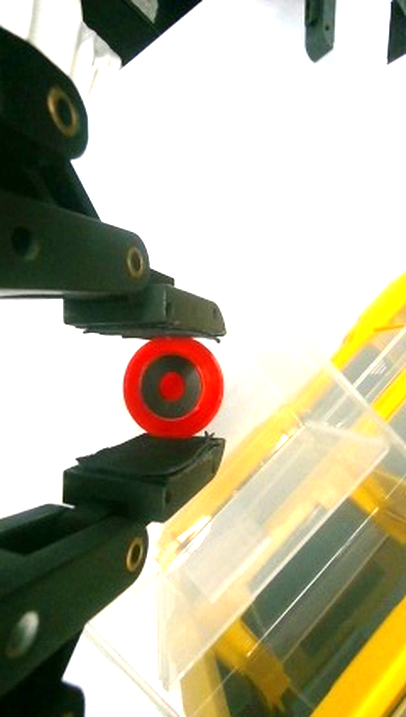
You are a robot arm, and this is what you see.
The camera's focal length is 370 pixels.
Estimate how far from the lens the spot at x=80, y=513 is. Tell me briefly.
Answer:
Close to 7.5 cm.
